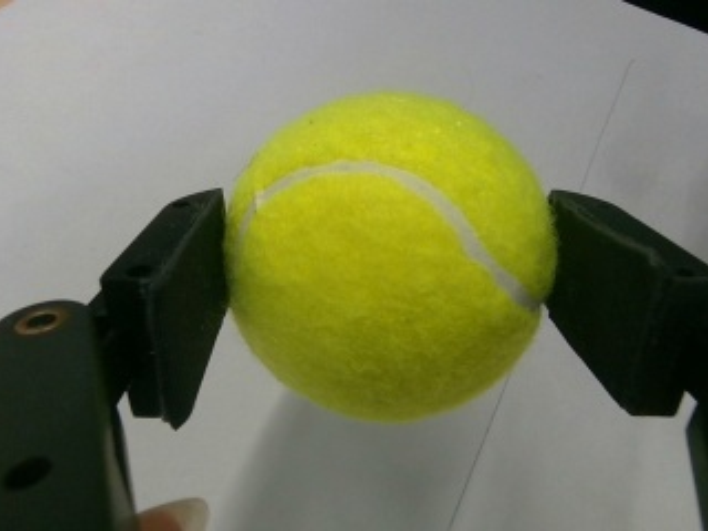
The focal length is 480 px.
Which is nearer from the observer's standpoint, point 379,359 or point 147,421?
point 379,359

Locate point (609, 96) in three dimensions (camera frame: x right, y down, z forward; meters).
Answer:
(0.146, -0.097, 0.272)

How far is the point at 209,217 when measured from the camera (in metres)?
0.097

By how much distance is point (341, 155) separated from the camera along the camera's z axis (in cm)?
8.8

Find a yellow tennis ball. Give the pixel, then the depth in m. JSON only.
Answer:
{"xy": [390, 259], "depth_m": 0.086}

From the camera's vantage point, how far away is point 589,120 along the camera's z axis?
260mm

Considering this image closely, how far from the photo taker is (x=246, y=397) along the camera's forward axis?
0.166 metres

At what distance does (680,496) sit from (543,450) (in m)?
0.051

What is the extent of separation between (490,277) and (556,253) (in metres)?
0.023

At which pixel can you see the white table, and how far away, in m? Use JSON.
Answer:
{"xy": [51, 133], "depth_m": 0.212}

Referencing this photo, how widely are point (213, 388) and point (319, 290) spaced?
3.72 inches

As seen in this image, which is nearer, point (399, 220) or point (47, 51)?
point (399, 220)

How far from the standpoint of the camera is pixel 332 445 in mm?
161

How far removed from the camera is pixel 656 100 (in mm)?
276

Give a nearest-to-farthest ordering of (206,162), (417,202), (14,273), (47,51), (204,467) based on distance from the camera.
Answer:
1. (417,202)
2. (204,467)
3. (14,273)
4. (206,162)
5. (47,51)

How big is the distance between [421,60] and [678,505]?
0.772 ft

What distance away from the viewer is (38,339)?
69 millimetres

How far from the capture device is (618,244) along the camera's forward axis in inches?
3.34

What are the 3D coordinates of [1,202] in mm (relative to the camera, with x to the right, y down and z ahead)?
(-142, -25, 192)
